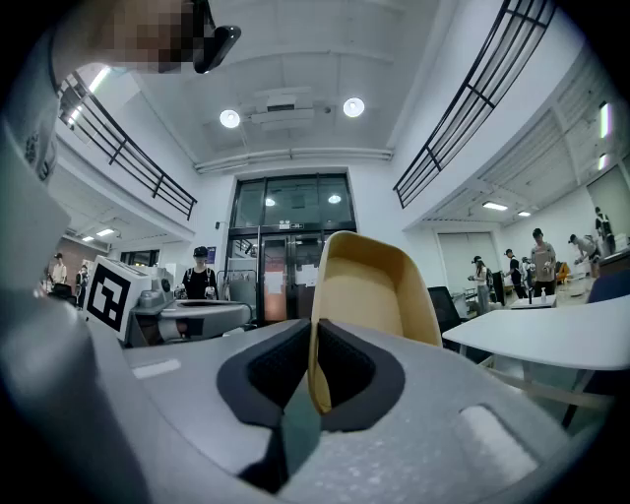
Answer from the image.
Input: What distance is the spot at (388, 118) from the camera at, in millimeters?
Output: 2726
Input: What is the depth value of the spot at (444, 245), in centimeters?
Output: 316.2
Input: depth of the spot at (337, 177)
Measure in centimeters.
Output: 403.5
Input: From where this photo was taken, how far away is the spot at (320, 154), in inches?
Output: 139.4
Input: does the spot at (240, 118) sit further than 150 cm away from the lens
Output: yes
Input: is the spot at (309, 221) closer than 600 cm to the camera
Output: yes
